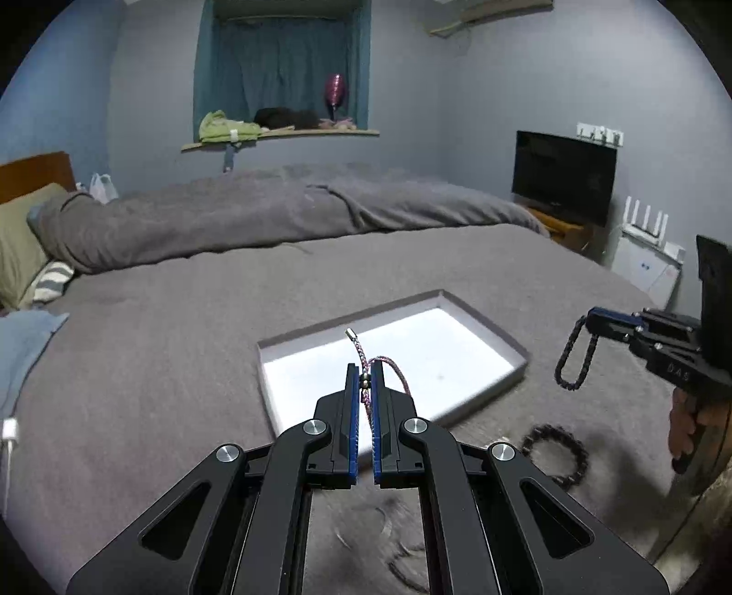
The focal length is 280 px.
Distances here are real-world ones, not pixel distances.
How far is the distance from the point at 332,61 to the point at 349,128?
93.7cm

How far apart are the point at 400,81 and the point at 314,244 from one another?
2.198 metres

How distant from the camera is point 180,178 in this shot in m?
1.663

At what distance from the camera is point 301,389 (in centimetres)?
31.0

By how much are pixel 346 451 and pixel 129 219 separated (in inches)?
39.38

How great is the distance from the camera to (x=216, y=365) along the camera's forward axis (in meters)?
0.331

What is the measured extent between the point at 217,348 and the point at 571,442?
1.520ft

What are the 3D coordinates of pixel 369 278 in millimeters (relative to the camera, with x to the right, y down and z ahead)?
(6, -45, 543)

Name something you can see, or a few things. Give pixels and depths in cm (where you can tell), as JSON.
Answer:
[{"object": "grey blanket", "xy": [160, 365], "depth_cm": 31.5}, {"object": "shallow white tray", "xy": [503, 339], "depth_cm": 33.9}, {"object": "TV", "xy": [562, 175], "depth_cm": 119.5}, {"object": "pink braided cord bracelet", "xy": [393, 368]}]

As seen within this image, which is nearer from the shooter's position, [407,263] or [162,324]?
[162,324]

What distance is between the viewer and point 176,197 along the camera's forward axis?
823 millimetres

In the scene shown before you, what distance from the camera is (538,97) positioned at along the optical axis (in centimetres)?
121.9

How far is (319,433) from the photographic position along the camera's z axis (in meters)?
0.074

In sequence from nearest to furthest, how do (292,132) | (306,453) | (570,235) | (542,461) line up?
(306,453), (542,461), (570,235), (292,132)

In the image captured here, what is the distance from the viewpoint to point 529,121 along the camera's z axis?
1.366 m

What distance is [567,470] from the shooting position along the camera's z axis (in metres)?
0.187

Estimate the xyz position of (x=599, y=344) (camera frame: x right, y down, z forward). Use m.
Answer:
(0.384, 0.070, 0.342)

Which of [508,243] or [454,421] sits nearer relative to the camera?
[454,421]
